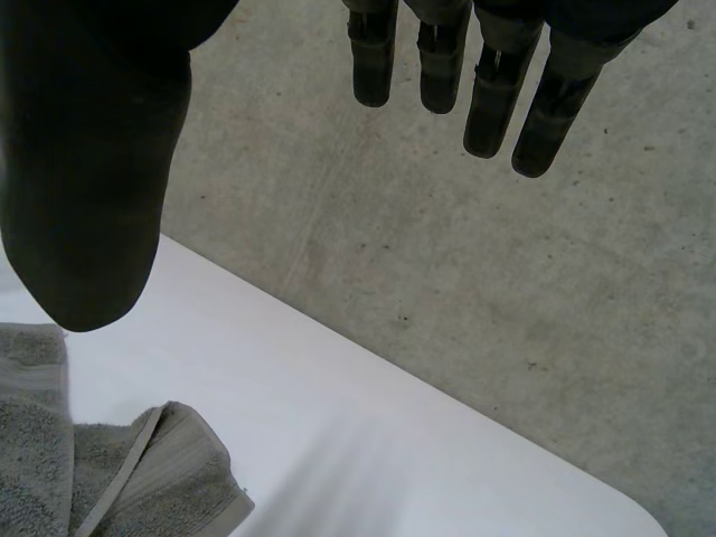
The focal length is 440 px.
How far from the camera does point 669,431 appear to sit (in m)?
0.613

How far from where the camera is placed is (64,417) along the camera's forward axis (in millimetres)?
337

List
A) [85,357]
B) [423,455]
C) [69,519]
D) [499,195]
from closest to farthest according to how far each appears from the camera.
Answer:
[69,519] < [85,357] < [423,455] < [499,195]

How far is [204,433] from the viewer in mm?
338

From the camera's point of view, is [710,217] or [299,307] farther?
[299,307]

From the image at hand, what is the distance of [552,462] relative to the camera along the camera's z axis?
0.636 meters

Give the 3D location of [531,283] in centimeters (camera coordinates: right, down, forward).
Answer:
(26.0, 2.7, 64.2)

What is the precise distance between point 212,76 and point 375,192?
1.162 feet

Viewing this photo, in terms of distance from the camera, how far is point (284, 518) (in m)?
0.355

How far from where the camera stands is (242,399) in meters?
0.470

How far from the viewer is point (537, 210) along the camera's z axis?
0.628 m

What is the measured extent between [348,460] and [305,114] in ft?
1.708

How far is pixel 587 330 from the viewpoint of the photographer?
628mm

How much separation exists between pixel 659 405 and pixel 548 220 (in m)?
0.302

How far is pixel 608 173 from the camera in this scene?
0.595 metres

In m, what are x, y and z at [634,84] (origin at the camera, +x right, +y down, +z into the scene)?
(0.369, -0.237, 0.573)

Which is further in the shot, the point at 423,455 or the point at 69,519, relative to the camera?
the point at 423,455

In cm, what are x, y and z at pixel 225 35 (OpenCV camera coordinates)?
(-21.7, -38.8, 73.8)

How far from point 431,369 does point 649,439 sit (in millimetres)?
319

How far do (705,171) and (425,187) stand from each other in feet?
1.184

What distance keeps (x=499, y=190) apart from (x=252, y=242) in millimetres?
417

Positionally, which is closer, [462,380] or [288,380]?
[288,380]

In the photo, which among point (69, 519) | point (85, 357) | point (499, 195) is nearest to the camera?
point (69, 519)
